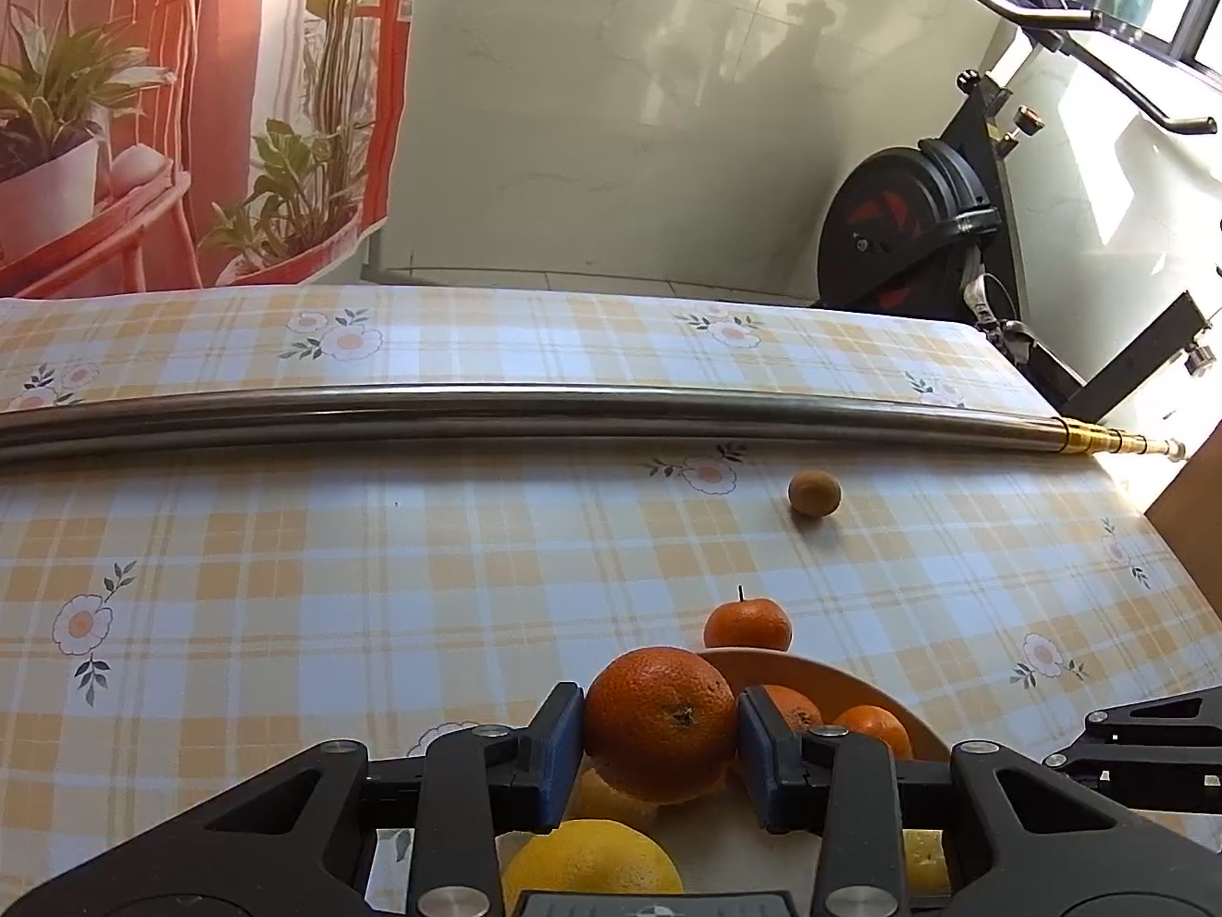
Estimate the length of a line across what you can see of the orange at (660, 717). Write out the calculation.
Real size ≈ 3.4 cm
Endpoints: (660, 647), (660, 803)
Size in pixels = 803 - 647 = 156 px
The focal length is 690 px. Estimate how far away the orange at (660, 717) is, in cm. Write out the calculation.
Distance from the camera = focal length · real size / size in pixels = 690 · 3.4 / 156 = 15.0 cm
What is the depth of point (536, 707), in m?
0.26
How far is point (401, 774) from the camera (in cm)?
9.3
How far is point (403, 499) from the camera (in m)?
0.31
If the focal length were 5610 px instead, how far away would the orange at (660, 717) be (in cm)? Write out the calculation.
Distance from the camera = focal length · real size / size in pixels = 5610 · 3.4 / 156 = 122.3 cm
